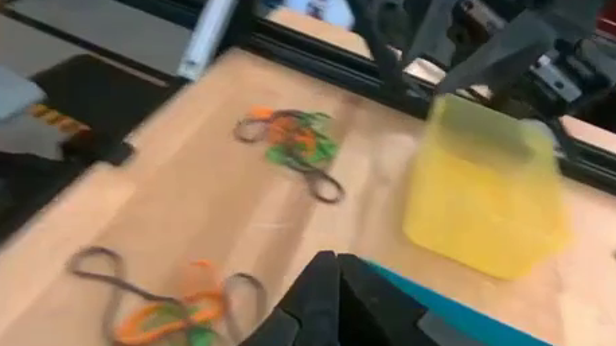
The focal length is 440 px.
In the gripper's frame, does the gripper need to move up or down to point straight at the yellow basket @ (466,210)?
down
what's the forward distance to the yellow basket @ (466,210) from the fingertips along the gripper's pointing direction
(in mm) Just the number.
229
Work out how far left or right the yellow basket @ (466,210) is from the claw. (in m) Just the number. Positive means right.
0.125
